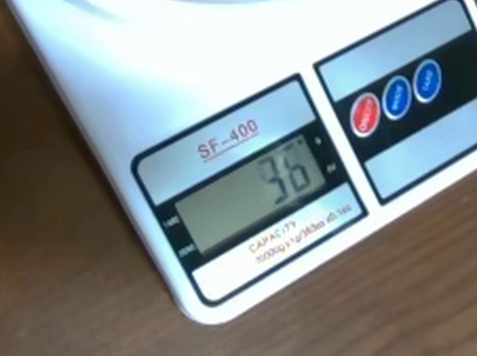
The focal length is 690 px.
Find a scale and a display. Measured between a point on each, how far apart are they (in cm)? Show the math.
Scale: at (283, 116), depth ≈ 23.2 cm
Display: at (275, 182), depth ≈ 23.1 cm
Difference in the image plane ≈ 2.2 cm
Depth difference = 23.2 − 23.1 = 0.1 cm
Straight-line distance = √(difference in the image plane² + depth difference²) = √(2.2² + 0.1²) = 2.2 cm
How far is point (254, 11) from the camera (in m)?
0.227
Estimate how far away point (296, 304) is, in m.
0.246
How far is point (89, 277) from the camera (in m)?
0.230
